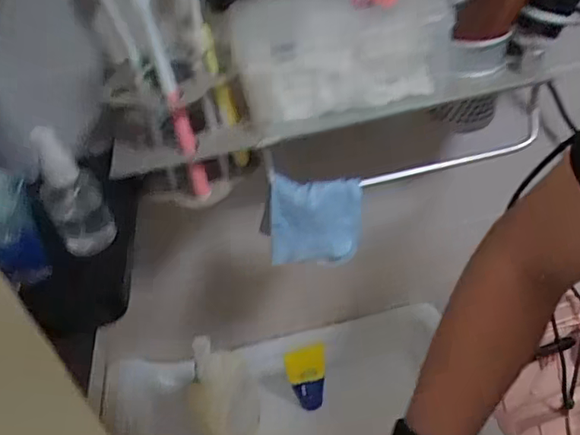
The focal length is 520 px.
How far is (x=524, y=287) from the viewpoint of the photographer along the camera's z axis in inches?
14.82

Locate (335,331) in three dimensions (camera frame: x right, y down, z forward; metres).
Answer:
(0.067, 0.167, 0.751)

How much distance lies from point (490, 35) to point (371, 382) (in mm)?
494

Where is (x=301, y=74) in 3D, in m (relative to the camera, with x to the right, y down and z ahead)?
(0.009, -0.114, 0.412)

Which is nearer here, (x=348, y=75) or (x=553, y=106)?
(x=348, y=75)

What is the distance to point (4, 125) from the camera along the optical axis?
52.5cm

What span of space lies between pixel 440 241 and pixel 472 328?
0.961 feet

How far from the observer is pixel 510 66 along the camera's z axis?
45.4 cm

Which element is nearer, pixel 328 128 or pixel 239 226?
pixel 328 128

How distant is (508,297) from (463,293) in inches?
1.42

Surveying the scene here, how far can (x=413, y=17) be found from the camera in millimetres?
405

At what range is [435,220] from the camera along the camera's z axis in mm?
656

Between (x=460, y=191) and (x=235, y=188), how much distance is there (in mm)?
303

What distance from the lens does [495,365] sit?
1.293ft

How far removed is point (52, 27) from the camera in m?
0.487

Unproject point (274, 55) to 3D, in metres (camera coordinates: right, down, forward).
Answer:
(-0.012, -0.123, 0.394)

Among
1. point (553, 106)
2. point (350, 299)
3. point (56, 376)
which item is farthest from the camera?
point (350, 299)

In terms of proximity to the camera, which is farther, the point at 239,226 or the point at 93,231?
the point at 239,226

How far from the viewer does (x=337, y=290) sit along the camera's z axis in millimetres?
713

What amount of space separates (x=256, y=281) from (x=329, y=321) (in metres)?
0.138

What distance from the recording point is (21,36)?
19.83 inches

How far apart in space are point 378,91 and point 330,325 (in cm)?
40.9

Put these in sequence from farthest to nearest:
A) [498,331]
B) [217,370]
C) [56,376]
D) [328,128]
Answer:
[217,370], [328,128], [498,331], [56,376]
